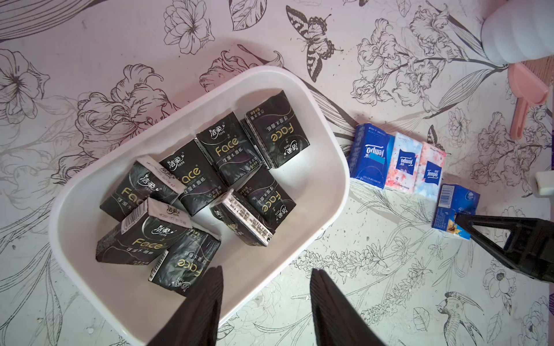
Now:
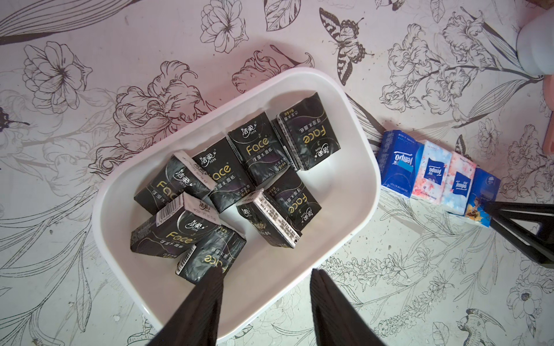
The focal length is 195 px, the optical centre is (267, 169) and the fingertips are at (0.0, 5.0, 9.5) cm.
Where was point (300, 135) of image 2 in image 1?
[267, 133]
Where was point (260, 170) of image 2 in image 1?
[231, 171]
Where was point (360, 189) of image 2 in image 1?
[331, 183]
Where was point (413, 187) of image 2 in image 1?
[386, 178]
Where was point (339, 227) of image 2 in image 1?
[312, 222]
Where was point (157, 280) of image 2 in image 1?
[127, 289]
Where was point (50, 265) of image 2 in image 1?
[15, 281]
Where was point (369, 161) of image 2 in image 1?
[337, 156]
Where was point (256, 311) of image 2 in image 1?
[230, 310]
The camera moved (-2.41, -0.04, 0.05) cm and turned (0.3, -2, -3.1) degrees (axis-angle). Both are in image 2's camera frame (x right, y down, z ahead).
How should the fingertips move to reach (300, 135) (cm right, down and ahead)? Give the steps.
Same point in image 1: (267, 133)
Lens distortion: small
Corrected for the turn = (267, 133) rotated by (-0.3, 2, 3.1) degrees = (276, 134)
Parallax in x = 276 - 300 = -24 px
Pixels from centre = 276 - 267 = 9 px
Depth = (focal length * move right - pixels from centre * move ahead) / parallax = (195 * (-2.41) - 9 * 0.05) / (-24) = (-469.95 - 0.45) / (-24) = -470.4 / (-24) = 19.6 cm
Right of the camera = (x - centre x) * depth / focal length = (300 - 267) * 19.6 / 195 = 3.3 cm
Down from the camera = (y - centre y) * depth / focal length = (135 - 169) * 19.6 / 195 = -3.4 cm
From the fingertips = (right, down, depth) - fingertips = (3.3, -3.4, 19.6) - (0.0, 5.0, 9.5) = (3.3, -8.4, 10.1) cm
Between the fingers? no
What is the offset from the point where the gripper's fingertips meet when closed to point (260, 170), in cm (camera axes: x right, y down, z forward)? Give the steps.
Same point in image 1: (231, 171)
Lens distortion: small
Corrected for the turn = (231, 171) rotated by (-0.3, 2, 3.1) degrees = (238, 170)
Parallax in x = 238 - 260 = -22 px
Pixels from centre = 238 - 267 = -29 px
Depth = (focal length * move right - pixels from centre * move ahead) / parallax = (195 * (-2.41) - (-29) * 0.05) / (-22) = (-469.95 - (-1.45)) / (-22) = -468.5 / (-22) = 21.3 cm
Right of the camera = (x - centre x) * depth / focal length = (260 - 267) * 21.3 / 195 = -0.8 cm
Down from the camera = (y - centre y) * depth / focal length = (170 - 169) * 21.3 / 195 = 0.1 cm
From the fingertips = (right, down, depth) - fingertips = (-0.8, 0.1, 21.3) - (0.0, 5.0, 9.5) = (-0.8, -4.9, 11.8) cm
Between the fingers? no
